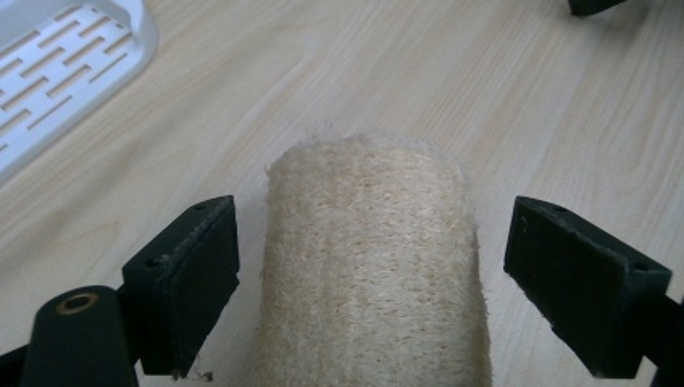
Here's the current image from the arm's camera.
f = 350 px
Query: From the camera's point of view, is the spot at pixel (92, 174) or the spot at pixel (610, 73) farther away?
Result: spot at pixel (610, 73)
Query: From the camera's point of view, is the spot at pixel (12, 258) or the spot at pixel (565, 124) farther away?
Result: spot at pixel (565, 124)
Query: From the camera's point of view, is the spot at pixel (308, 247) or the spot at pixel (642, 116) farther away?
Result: spot at pixel (642, 116)
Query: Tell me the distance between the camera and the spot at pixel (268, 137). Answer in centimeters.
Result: 15.7
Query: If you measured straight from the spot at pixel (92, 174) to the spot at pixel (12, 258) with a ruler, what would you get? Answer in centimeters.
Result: 4.0
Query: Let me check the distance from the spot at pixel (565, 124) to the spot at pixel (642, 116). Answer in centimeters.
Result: 4.2
